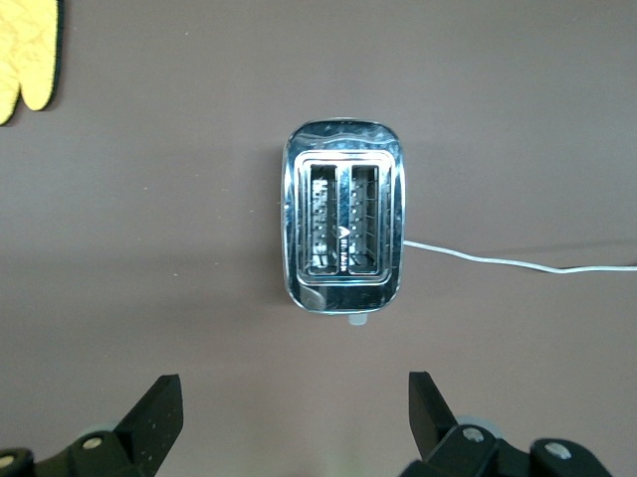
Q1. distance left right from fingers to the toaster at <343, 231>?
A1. 0.043 m right

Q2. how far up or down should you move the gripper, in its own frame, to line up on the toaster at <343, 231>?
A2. 0.033 m up

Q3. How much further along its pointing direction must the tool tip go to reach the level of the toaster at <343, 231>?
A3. 0.330 m

